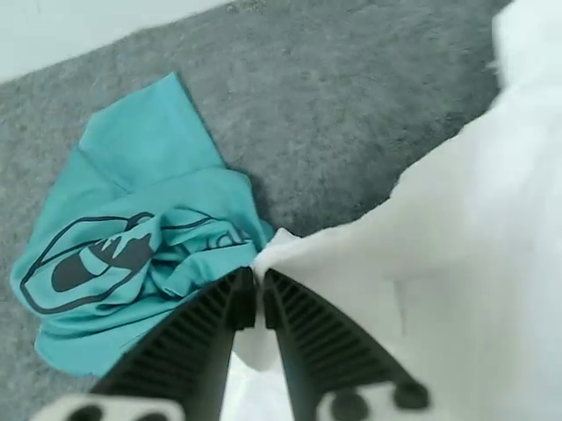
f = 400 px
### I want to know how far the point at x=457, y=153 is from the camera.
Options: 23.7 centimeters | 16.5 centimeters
16.5 centimeters

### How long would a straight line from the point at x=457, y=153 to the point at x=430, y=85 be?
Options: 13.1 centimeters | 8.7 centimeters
8.7 centimeters

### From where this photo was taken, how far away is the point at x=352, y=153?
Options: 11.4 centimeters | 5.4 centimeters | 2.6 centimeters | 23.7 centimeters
23.7 centimeters

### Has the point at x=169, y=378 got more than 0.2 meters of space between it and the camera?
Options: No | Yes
No

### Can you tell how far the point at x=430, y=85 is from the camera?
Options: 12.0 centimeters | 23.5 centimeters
23.5 centimeters

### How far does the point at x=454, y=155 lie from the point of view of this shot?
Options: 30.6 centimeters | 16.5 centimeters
16.5 centimeters

